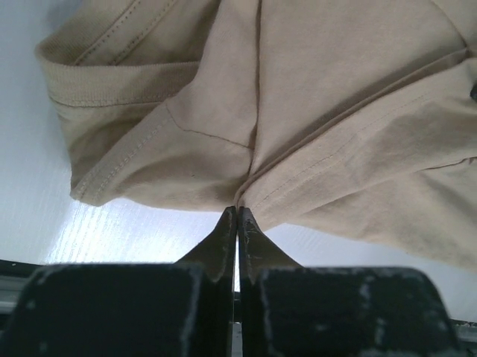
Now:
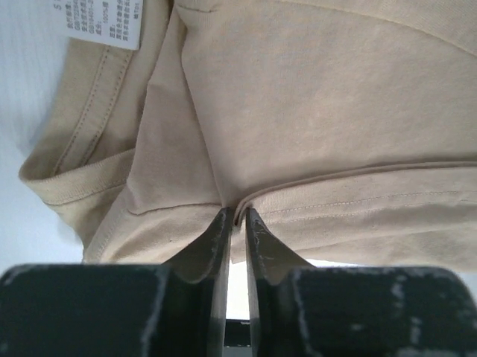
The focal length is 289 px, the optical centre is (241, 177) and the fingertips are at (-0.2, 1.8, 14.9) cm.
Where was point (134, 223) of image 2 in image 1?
[171, 142]
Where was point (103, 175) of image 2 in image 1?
[135, 85]
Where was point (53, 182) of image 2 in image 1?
[80, 73]
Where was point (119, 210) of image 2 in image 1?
[160, 122]
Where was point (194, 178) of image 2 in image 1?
[240, 110]
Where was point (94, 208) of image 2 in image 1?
[106, 124]
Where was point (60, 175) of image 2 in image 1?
[90, 67]
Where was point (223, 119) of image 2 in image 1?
[283, 53]
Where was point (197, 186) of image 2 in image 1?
[240, 120]
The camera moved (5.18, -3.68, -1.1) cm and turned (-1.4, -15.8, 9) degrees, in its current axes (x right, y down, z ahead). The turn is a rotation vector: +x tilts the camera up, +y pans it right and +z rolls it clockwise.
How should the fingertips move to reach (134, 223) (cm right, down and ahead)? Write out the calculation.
Same point in image 1: (171, 142)
Lens distortion: small
Without the rotation = (171, 142) rotated by (1.4, 15.8, -9) degrees = (247, 141)
Shift in x = 247 - 134 = 113 px
Pixels from centre = 247 - 241 = 6 px
Depth = (focal length * move right - pixels from centre * move ahead) / shift = (289 * 5.18 - 6 * (-1.1)) / 113 = (1497.02 - (-6.6)) / 113 = 1503.62 / 113 = 13.3 cm
Right of the camera = (x - centre x) * depth / focal length = (134 - 241) * 13.3 / 289 = -4.9 cm
Down from the camera = (y - centre y) * depth / focal length = (223 - 177) * 13.3 / 289 = 2.1 cm
Offset = (right, down, depth) - fingertips = (-4.9, 2.1, 13.3) - (-0.2, 1.8, 14.9) = (-4.7, 0.3, -1.6) cm
If I closed now, would that point be between the fingertips? maybe
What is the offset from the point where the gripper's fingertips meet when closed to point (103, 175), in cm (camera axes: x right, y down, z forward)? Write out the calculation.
Same point in image 1: (135, 85)
Lens distortion: small
Without the rotation = (135, 85) rotated by (1.4, 15.8, -9) degrees = (206, 94)
Shift in x = 206 - 103 = 103 px
Pixels from centre = 206 - 241 = -35 px
Depth = (focal length * move right - pixels from centre * move ahead) / shift = (289 * 5.18 - (-35) * (-1.1)) / 103 = (1497.02 - 38.5) / 103 = 1458.52 / 103 = 14.2 cm
Right of the camera = (x - centre x) * depth / focal length = (103 - 241) * 14.2 / 289 = -6.8 cm
Down from the camera = (y - centre y) * depth / focal length = (175 - 177) * 14.2 / 289 = -0.1 cm
Offset = (right, down, depth) - fingertips = (-6.8, -0.1, 14.2) - (-0.2, 1.8, 14.9) = (-6.6, -1.9, -0.7) cm
If I closed now, would that point be between the fingertips? no
